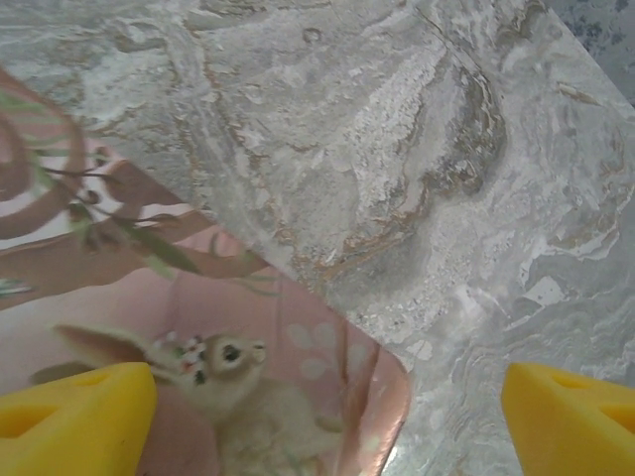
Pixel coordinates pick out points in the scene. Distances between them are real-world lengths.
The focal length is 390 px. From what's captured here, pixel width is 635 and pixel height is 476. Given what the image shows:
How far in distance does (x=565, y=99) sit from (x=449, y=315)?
0.228 meters

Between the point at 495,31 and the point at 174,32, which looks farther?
the point at 495,31

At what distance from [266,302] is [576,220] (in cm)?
28.2

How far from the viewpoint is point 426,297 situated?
0.235 metres

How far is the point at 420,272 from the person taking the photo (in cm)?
23.8

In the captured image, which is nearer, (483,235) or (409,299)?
(409,299)

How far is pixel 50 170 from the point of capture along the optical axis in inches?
4.07

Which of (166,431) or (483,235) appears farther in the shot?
(483,235)

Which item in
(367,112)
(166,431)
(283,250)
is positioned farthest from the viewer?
(367,112)

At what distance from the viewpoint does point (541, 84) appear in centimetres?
32.1

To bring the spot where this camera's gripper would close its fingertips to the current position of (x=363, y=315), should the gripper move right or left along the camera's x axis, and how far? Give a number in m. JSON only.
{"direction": "right", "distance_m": 0.022}

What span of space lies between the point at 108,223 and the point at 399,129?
200mm

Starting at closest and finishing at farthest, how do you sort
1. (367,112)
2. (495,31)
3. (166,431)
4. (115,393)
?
(115,393)
(166,431)
(367,112)
(495,31)

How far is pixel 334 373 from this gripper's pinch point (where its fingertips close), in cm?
2.5

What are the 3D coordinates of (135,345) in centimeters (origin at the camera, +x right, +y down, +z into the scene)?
(-4.9, 2.8, 10.1)

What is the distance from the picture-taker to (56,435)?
0.062 metres

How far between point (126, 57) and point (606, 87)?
0.396m

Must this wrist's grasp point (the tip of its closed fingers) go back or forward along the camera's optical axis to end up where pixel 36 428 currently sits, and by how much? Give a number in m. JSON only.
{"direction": "back", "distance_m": 0.031}

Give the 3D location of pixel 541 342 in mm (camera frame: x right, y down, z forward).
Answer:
(146, 69, 257)

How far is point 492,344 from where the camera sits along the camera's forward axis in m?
0.244

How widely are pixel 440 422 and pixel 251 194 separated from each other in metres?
0.166

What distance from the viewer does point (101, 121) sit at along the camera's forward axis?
0.193m

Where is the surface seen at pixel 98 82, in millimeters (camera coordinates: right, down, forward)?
(-114, -80, 197)

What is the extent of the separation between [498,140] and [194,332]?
10.44 inches

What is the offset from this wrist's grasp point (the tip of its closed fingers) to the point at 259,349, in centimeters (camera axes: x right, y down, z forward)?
(-1.9, -0.3, 1.8)

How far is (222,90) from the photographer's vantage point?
22.0 cm

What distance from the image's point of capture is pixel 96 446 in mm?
72
